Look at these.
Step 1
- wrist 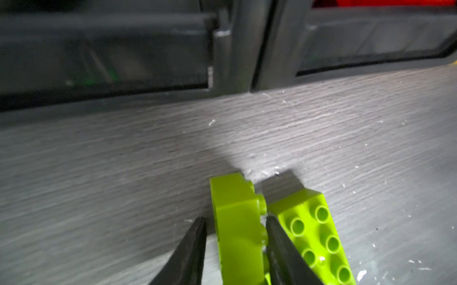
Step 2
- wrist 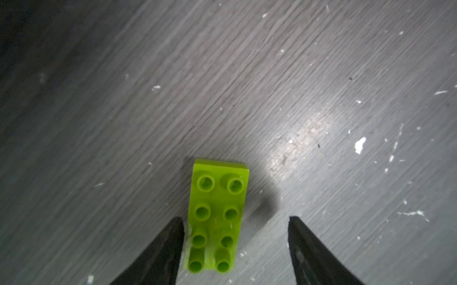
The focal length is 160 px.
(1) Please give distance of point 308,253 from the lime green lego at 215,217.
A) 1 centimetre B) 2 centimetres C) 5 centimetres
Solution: C) 5 centimetres
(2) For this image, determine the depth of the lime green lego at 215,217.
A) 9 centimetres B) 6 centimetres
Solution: A) 9 centimetres
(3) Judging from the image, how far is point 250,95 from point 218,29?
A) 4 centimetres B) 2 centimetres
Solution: A) 4 centimetres
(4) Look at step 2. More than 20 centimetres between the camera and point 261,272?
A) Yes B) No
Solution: B) No
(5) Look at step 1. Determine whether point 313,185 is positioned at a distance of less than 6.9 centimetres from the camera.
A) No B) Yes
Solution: A) No
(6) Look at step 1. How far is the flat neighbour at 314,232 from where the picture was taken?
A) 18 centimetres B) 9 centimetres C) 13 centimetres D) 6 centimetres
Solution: B) 9 centimetres
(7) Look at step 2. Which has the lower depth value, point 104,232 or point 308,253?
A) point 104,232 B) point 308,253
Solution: B) point 308,253
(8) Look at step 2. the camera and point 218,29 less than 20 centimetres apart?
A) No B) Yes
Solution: B) Yes
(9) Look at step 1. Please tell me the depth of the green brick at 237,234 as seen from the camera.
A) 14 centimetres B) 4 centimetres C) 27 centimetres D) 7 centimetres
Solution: D) 7 centimetres
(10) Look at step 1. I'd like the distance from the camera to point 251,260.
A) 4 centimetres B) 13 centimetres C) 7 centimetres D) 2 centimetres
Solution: C) 7 centimetres
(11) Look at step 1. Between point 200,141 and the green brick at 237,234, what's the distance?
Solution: 5 centimetres
